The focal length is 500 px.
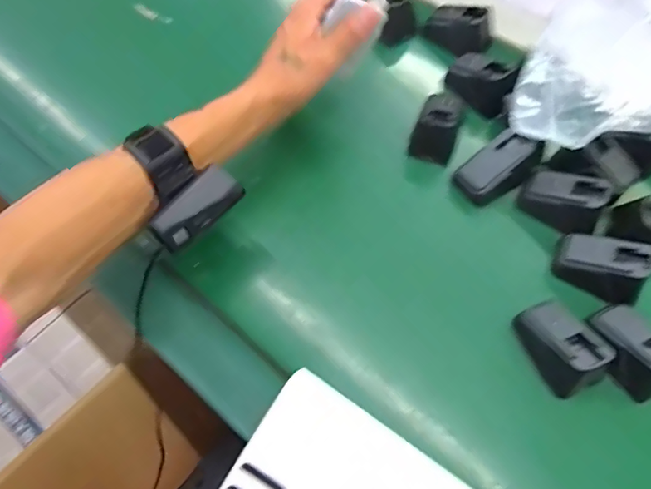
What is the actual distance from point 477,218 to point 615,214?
0.11 meters

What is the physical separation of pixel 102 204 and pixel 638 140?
43.9cm

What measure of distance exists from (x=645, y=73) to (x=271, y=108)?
305 mm

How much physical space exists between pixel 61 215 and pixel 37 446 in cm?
46.5

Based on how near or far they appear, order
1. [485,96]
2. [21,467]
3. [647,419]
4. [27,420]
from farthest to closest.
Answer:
[647,419], [27,420], [21,467], [485,96]

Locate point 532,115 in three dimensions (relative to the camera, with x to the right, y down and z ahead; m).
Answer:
(0.170, -0.106, 0.418)

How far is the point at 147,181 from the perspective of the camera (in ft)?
1.17

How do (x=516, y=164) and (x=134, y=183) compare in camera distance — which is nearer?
(x=134, y=183)

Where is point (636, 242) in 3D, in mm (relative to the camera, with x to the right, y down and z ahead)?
(242, -2, 400)

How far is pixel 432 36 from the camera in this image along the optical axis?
0.53 metres

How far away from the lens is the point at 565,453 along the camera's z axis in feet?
5.02

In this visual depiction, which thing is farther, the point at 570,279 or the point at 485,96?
the point at 485,96

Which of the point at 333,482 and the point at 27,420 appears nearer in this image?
the point at 333,482

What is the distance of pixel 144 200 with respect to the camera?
1.171 ft

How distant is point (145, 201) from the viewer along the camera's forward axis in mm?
358

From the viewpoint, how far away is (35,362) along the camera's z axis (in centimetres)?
80.2

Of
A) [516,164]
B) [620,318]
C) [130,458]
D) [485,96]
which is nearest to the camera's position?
[620,318]

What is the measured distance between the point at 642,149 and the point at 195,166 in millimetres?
376

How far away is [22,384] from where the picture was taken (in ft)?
2.57

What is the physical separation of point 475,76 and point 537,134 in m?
0.10

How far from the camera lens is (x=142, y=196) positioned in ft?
1.16

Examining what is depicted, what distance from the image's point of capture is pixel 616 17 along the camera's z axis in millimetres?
441

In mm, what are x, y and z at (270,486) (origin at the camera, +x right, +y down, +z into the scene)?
(-38, 167, 343)
